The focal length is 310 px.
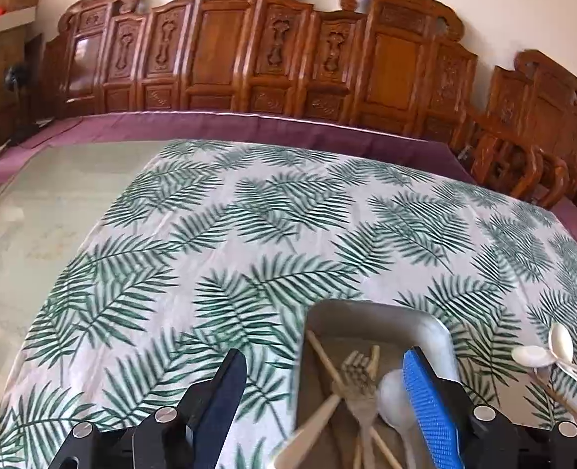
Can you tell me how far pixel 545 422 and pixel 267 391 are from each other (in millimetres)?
290

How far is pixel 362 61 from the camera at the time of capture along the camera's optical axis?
3.431ft

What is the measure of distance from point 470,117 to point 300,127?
2.229 feet

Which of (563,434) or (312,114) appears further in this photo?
(312,114)

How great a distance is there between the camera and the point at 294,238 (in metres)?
0.374

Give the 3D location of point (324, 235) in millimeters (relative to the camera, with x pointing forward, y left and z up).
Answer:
(385, -45, -1)

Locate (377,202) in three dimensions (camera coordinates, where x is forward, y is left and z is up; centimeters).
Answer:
(46.9, -14.0, 5.3)

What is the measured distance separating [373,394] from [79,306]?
30.1cm

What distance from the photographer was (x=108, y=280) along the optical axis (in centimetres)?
29.1

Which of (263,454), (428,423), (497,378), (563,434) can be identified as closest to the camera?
(563,434)

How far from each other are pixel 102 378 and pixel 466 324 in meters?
0.369

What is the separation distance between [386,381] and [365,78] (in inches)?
45.37

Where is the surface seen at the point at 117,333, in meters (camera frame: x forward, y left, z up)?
(0.245, 0.163, -0.085)

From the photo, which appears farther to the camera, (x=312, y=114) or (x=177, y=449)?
(x=312, y=114)

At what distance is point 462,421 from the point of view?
5.9 centimetres

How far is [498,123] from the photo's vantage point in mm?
1061

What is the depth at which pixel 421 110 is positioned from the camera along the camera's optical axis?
109.2 centimetres

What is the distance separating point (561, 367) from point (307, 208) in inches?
15.86

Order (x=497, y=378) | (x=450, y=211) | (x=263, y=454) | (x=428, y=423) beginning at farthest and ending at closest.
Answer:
(x=450, y=211), (x=497, y=378), (x=263, y=454), (x=428, y=423)

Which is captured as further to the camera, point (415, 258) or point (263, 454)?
point (415, 258)

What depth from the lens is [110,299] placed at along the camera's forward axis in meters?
0.273

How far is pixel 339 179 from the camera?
51.1cm

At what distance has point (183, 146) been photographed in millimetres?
569
